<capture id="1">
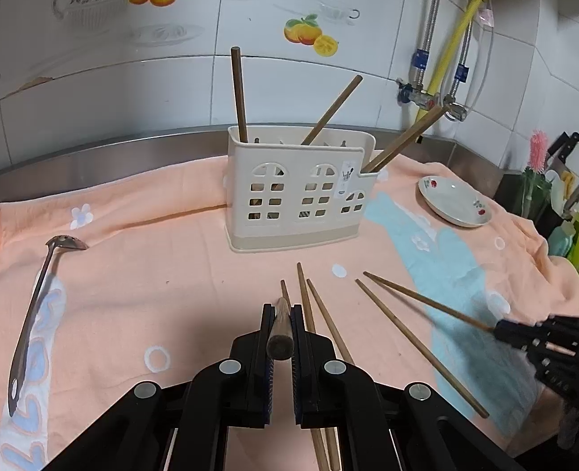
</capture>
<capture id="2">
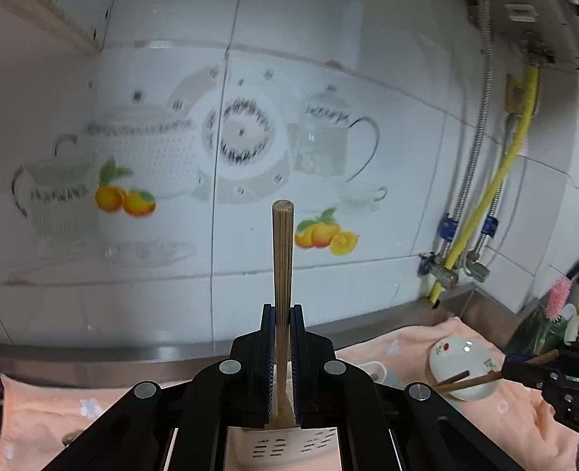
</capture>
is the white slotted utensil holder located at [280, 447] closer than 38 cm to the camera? Yep
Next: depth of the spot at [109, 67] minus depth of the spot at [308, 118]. -10.2 cm
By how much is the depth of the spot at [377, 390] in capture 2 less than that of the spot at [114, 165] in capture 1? 25.1 cm
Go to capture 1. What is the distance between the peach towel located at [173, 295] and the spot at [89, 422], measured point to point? 16.4 cm
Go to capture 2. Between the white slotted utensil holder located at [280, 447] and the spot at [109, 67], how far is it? 43.4 cm
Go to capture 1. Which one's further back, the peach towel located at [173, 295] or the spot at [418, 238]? The spot at [418, 238]
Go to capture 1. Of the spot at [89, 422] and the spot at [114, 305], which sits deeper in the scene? The spot at [114, 305]
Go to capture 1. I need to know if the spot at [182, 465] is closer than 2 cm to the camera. Nope
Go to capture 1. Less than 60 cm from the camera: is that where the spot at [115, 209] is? Yep
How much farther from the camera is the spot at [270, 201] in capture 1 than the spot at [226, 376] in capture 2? 24.1 cm
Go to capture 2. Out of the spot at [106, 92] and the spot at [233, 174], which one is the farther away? The spot at [233, 174]
